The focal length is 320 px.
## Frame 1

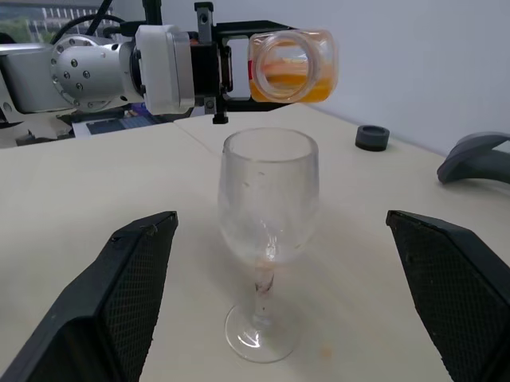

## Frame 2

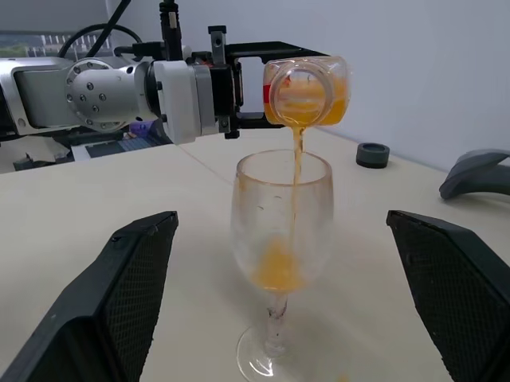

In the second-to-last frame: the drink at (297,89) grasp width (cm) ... 5
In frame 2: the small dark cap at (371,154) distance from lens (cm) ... 58
